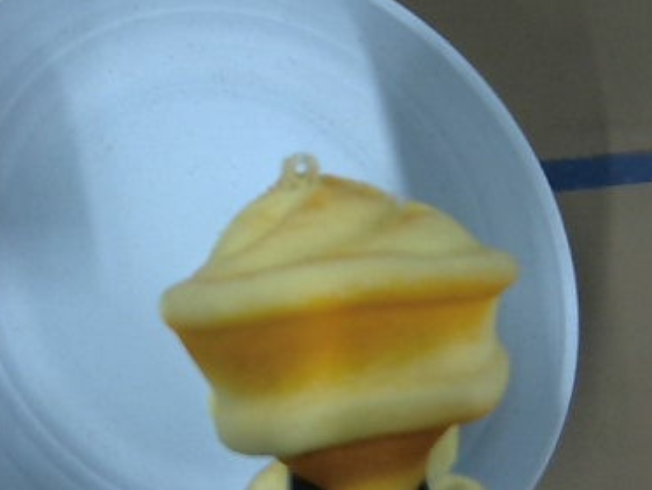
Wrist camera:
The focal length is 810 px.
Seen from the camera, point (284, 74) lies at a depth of 22.9 cm.
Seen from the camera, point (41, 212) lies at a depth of 24.6 cm.
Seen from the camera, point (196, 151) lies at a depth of 23.8 cm.
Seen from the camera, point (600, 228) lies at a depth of 24.5 cm.
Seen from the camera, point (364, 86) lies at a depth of 22.7 cm.
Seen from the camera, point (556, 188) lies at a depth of 24.2 cm.
